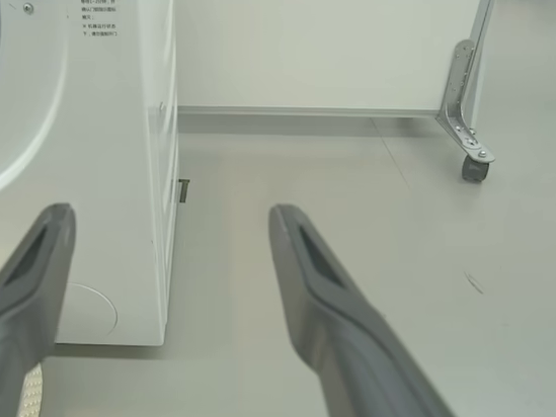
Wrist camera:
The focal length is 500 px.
As for pixel column 387, row 358 and pixel column 121, row 20, the farther away is pixel column 121, row 20.
The depth of pixel column 481, row 244 is 35.1 inches.
The additional distance from the camera to pixel column 447, row 75, beyond pixel column 236, row 198, is 6.3 inches.
Of pixel column 491, row 115 and pixel column 296, row 86, the camera is closer to pixel column 296, row 86.
The real-world distance between pixel column 491, row 115 and pixel column 447, row 75 is approximately 11.7 inches.
Measured point to point, pixel column 121, row 20 and pixel column 481, row 244 are 28.0 inches apart.
The distance from pixel column 236, row 198 to pixel column 387, row 358 is 34.3 inches.
